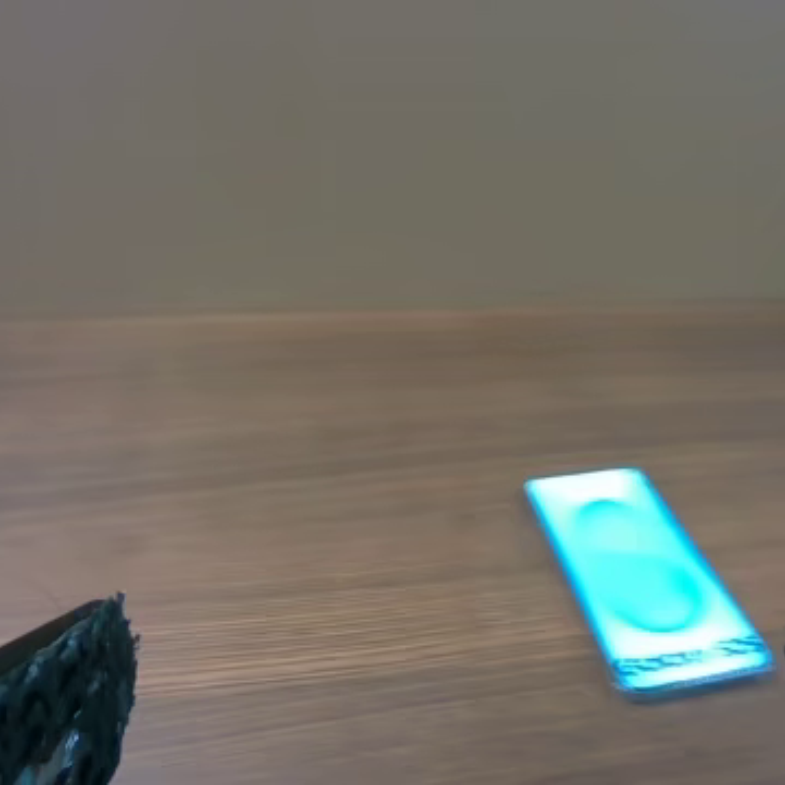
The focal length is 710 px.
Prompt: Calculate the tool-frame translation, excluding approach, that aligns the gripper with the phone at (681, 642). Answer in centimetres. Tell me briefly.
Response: Move the gripper 8.9 centimetres right and 15.9 centimetres down.

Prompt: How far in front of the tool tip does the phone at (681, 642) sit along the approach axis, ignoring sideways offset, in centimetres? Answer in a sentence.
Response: The phone at (681, 642) lies ahead of the gripper tips, along the gripper axis, by 15.7 centimetres.

